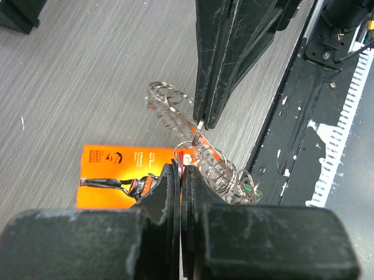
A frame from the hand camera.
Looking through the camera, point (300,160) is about 37.5 centimetres away.
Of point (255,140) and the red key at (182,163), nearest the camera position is the red key at (182,163).
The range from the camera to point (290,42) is 41.7 centimetres.
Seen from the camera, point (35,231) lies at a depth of 3.1 centimetres.
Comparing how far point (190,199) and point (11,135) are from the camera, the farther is point (11,135).
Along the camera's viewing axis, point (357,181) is 37.0 centimetres out.
